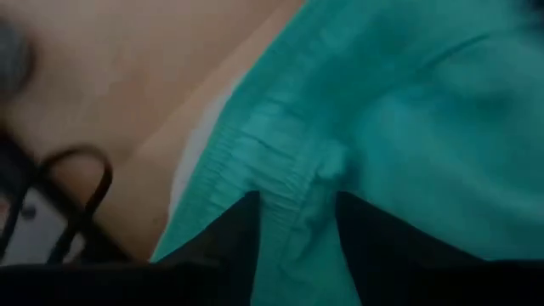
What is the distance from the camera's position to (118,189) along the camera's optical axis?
0.189 meters

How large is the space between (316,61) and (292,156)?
0.044 metres

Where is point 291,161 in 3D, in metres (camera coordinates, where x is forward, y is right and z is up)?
(0.126, 0.008, -0.003)

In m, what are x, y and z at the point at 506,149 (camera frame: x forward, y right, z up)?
(0.125, 0.106, 0.003)

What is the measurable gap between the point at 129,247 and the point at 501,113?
0.231 meters

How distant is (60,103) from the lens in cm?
18.7

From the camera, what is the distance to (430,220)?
12.9 centimetres

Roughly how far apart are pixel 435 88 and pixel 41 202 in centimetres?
24.6

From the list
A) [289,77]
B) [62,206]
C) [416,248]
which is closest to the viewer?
[416,248]

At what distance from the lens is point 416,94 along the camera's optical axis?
0.136 metres

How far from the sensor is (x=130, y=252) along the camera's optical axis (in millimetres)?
191

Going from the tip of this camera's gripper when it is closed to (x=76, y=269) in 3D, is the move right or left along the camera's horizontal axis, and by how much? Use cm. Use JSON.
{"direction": "left", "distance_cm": 3.5}

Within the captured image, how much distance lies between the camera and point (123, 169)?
0.188m

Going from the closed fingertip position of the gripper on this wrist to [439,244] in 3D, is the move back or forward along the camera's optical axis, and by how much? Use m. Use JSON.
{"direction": "back", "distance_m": 0.045}

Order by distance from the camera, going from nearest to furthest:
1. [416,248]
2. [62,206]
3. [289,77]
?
[416,248] < [289,77] < [62,206]

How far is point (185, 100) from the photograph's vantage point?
7.22 inches

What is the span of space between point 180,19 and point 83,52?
0.070 metres

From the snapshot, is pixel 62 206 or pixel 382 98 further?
pixel 62 206

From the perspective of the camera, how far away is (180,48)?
18.1 cm

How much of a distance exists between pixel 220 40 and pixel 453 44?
0.132 metres

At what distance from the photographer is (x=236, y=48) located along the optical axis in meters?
0.179

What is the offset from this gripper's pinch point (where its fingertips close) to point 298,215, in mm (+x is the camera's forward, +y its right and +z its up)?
(16, 1, -8)

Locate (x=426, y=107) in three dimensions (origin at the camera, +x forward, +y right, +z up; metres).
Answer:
(0.135, 0.075, 0.023)

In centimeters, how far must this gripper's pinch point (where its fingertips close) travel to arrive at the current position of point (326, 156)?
3.1

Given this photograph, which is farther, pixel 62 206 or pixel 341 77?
pixel 62 206

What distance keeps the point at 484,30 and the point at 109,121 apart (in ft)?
0.725

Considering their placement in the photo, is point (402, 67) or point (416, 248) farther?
point (402, 67)
